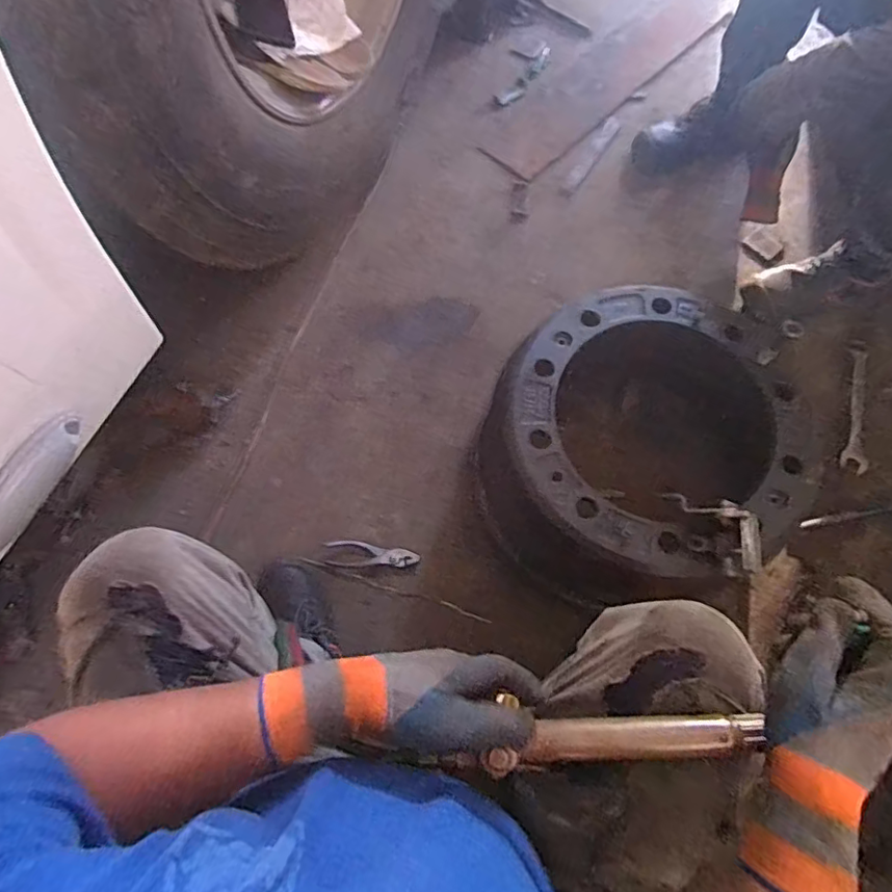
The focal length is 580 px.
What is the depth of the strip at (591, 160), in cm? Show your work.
Opposite edges: (617, 117), (562, 194)
Actual size across the view ≈ 20.6 cm
Size in pixels = sqrt((617 - 562)^2 + (194 - 117)^2) = 95 px
Depth = focal length * actual size / size in pixels = 580 * 20.6 / 95 = 125.8 cm
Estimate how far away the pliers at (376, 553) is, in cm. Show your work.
Opposite edges: (325, 553), (420, 556)
Actual size across the view ≈ 15.5 cm
Size in pixels = sqrt((420 - 325)^2 + (556 - 553)^2) = 95 px
Depth = focal length * actual size / size in pixels = 580 * 15.5 / 95 = 94.6 cm
